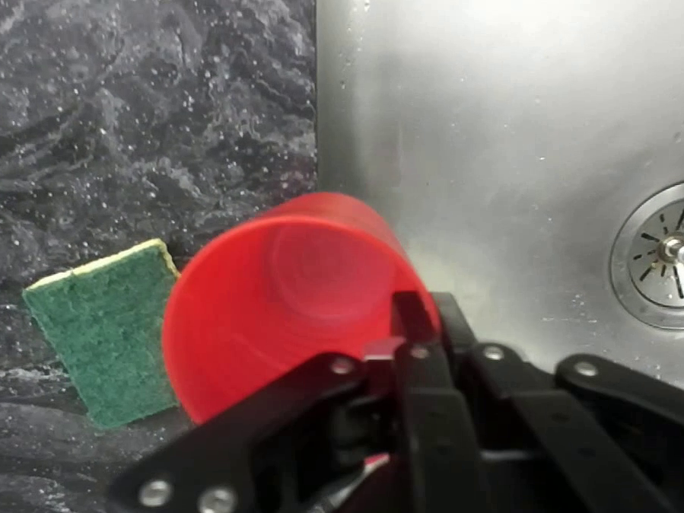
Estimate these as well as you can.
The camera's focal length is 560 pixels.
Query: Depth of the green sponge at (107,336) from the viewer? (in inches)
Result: Roughly 10.3 in from the viewpoint.
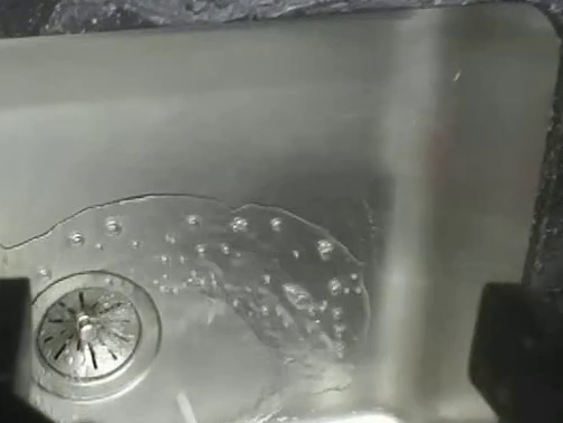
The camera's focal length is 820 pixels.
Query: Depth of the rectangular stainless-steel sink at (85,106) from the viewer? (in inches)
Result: Roughly 21.8 in from the viewpoint.
